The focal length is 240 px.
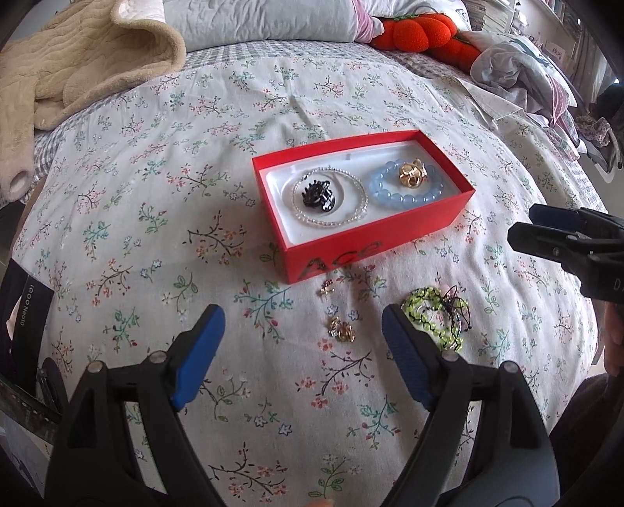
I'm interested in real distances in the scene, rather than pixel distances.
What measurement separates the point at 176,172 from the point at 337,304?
228 millimetres

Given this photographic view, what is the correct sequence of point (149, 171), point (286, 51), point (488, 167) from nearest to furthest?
1. point (149, 171)
2. point (488, 167)
3. point (286, 51)

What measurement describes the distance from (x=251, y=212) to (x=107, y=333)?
0.181 meters

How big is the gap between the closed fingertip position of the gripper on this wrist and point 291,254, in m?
0.034

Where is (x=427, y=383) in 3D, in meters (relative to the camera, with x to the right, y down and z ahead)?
(0.041, 0.045, 0.060)

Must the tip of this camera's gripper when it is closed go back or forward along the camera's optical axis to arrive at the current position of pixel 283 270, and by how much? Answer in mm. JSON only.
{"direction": "forward", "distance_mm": 65}

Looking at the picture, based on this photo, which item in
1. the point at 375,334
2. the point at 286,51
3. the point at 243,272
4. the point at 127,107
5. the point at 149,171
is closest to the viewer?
the point at 375,334

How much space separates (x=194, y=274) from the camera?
0.186 metres

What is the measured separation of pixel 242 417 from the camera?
0.439 feet

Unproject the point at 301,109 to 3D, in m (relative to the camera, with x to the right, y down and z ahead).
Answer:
(-0.001, -0.205, 0.322)

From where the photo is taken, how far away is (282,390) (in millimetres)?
147

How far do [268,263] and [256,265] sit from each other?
0.033ft

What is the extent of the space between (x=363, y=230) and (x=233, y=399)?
0.149 m

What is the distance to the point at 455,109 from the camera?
0.393 metres

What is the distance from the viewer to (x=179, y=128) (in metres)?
0.314

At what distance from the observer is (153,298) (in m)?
0.172

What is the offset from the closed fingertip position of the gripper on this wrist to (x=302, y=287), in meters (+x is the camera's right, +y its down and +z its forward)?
(0.001, -0.001, 0.060)

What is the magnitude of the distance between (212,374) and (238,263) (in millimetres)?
93

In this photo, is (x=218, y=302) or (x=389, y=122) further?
(x=389, y=122)

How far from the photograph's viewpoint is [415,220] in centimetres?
17.2

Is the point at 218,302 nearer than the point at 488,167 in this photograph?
Yes

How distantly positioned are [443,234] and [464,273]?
45 millimetres

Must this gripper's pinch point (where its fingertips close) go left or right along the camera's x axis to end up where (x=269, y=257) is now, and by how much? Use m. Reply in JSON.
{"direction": "left", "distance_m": 0.027}

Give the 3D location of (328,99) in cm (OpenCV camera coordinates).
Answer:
(4.6, -25.4, 36.0)

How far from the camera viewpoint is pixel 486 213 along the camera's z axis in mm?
235

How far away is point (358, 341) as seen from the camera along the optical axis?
17.3 cm

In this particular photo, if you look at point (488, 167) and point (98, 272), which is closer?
point (98, 272)
